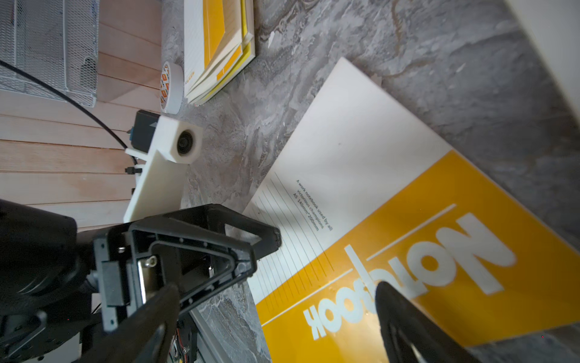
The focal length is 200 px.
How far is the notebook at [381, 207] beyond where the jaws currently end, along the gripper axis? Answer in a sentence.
In the gripper's forward direction, the gap from the tips to the notebook at [381, 207] measures 3.4 centimetres.

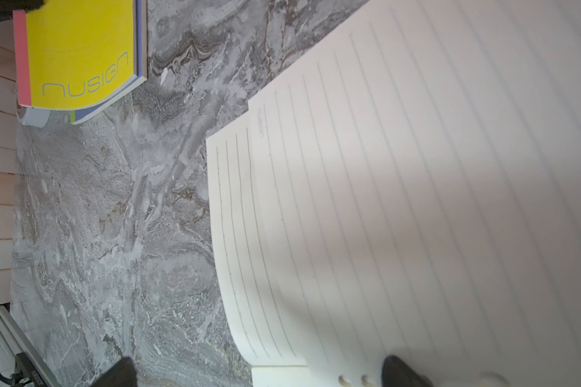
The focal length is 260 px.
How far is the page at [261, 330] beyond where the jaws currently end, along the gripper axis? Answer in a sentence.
In the gripper's forward direction, the gap from the tips to the page at [261, 330] measures 4.5 centimetres.

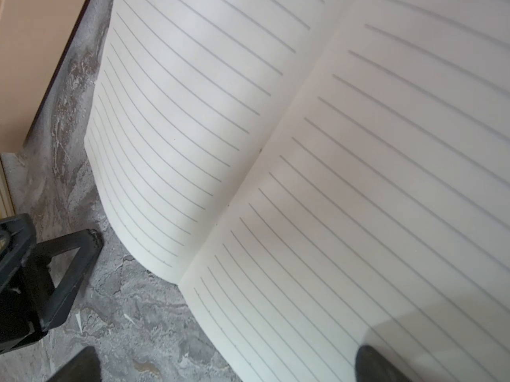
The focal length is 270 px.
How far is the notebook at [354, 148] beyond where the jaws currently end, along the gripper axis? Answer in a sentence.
In the gripper's forward direction, the gap from the tips to the notebook at [354, 148] measures 3.3 centimetres.

